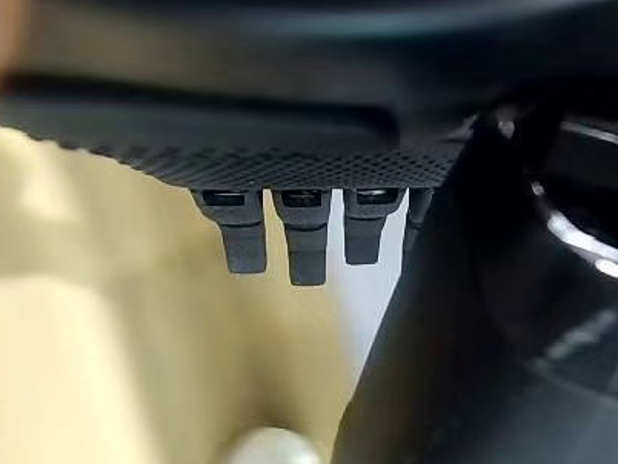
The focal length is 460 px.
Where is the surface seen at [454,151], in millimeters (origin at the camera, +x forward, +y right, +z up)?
(71, 22, 12)

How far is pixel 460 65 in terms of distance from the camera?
5.1 cm

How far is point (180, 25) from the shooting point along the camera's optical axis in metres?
0.052

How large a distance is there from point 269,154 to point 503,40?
0.038m

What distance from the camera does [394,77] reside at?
0.176 ft

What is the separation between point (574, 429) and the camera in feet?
0.166

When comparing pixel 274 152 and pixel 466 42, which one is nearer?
pixel 466 42

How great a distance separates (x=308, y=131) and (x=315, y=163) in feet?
0.050

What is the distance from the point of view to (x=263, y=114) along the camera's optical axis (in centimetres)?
6.1

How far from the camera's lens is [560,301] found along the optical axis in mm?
47

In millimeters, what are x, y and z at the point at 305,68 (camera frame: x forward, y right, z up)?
(54, 0, 19)

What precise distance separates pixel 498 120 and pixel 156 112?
43mm

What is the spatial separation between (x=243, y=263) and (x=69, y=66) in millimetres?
97

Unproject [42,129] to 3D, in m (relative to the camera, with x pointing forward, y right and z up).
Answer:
(0.069, -0.037, 0.014)

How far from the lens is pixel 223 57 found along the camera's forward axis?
54mm

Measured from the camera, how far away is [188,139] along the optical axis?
68mm

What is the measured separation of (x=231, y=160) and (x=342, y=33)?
34 mm

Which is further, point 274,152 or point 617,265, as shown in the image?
point 274,152

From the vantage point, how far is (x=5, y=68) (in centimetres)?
5.8

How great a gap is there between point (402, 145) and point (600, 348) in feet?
0.123
